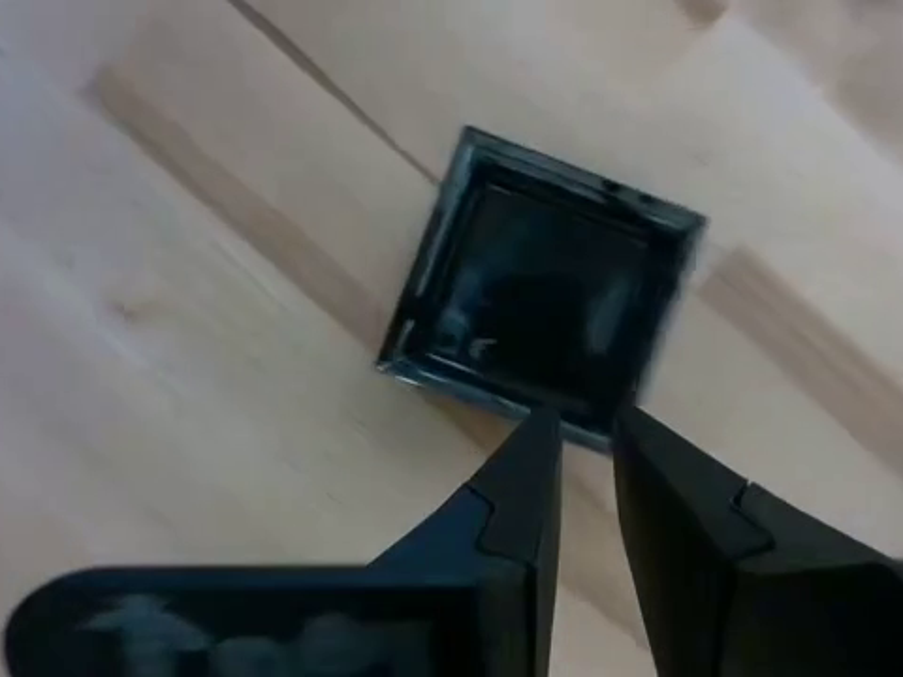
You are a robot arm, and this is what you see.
Give me the fingertip distance to the square black mini plate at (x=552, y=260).
Options: 12.1 centimetres | 2.6 centimetres | 5.6 centimetres

5.6 centimetres

